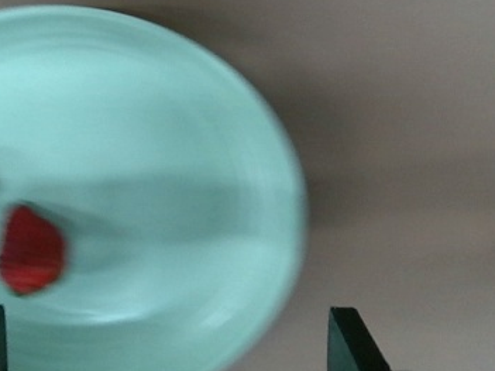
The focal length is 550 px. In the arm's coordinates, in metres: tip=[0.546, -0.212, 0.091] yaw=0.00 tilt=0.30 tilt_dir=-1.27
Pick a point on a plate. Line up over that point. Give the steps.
Plate: at (129, 134)
Where the gripper would land: (161, 173)
Error right in the picture ≈ -0.014 m
Error up in the picture ≈ 0.020 m
Picture right, in the arm's axes = (cos(yaw), sin(yaw)) = (cos(0.00), sin(0.00)) = (1.000, 0.000)
Picture up, in the arm's axes = (-sin(yaw), cos(yaw)) = (0.000, 1.000)
Move = error right * picture right + error up * picture up = -0.014 * (1.000, 0.000) + 0.020 * (0.000, 1.000) = (-0.014, 0.020) m
Goal = tip + move = (0.546, -0.212) + (-0.014, 0.020) = (0.532, -0.192) m
Length of the move = sqrt((-0.014)^2 + 0.020^2) = 0.024 m
Lined up already (within 0.02 m)? 0.024 >= 0.02, so no
